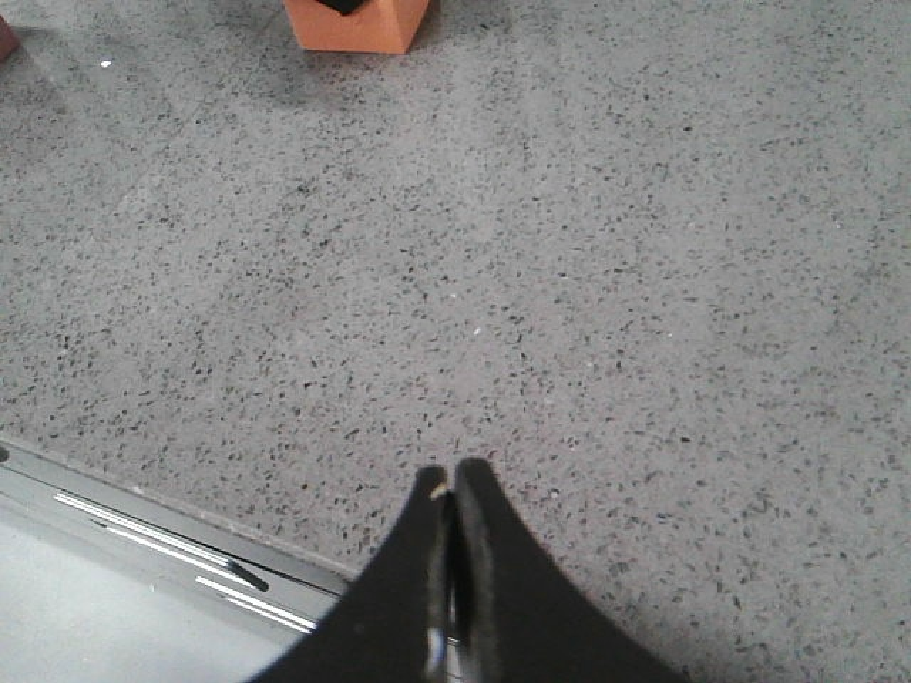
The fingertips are 3.9 in off the countertop.
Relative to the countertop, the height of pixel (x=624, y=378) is 0.0 in.
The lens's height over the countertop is 8.4 in.
